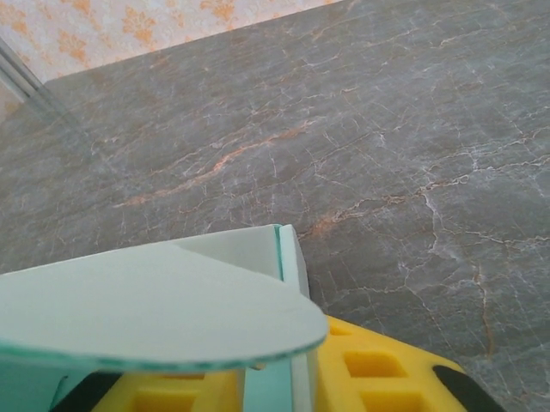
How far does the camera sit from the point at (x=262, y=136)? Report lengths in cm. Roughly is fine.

The point at (x=262, y=136) sits about 28 centimetres away.

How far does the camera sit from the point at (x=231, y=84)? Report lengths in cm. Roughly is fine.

The point at (x=231, y=84) sits about 36 centimetres away.

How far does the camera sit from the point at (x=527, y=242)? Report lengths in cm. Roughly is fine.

The point at (x=527, y=242) sits about 16 centimetres away.

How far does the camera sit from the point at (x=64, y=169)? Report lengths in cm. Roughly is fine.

The point at (x=64, y=169) sits about 36 centimetres away.

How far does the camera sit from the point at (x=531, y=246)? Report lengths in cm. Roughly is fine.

The point at (x=531, y=246) sits about 16 centimetres away.

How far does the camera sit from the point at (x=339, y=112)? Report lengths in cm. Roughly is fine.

The point at (x=339, y=112) sits about 27 centimetres away.

